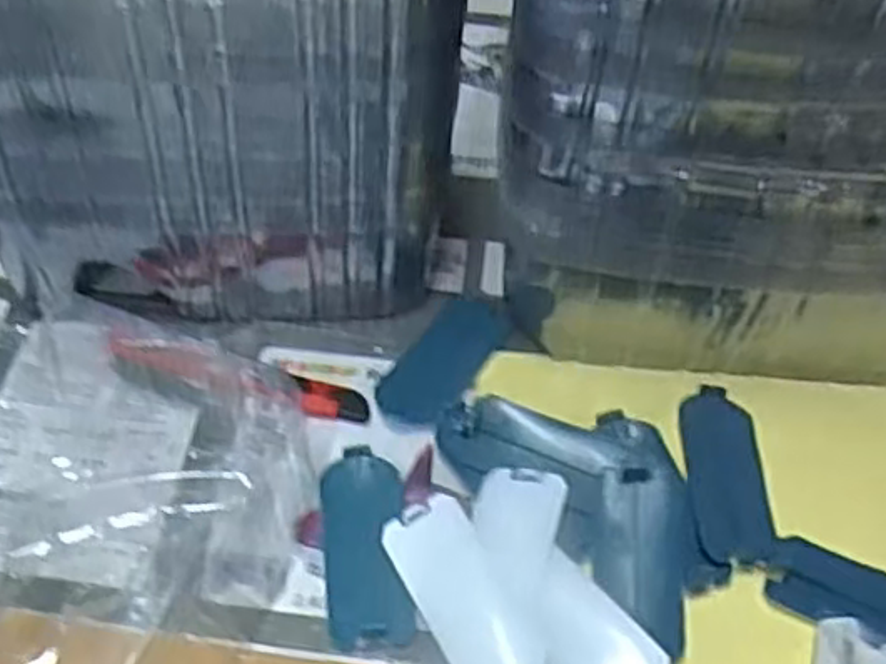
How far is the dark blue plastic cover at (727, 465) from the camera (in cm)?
40.8
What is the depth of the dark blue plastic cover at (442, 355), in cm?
44.7
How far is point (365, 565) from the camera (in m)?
0.392
